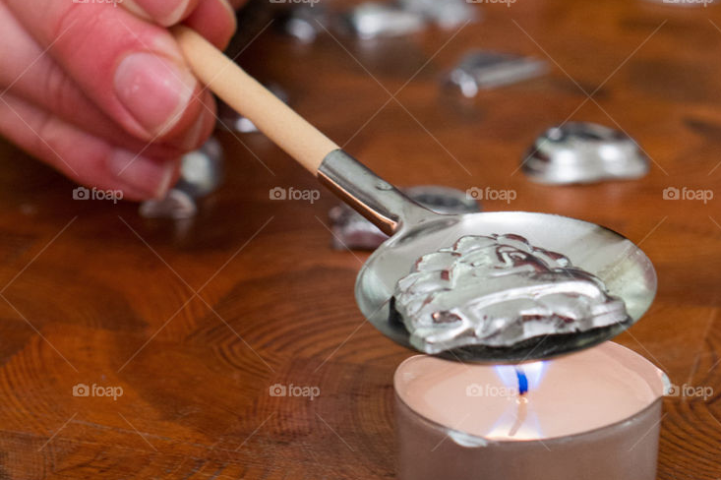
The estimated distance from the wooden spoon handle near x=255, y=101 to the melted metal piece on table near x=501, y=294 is 3 in.
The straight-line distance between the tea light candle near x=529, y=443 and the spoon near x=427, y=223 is 2 in.
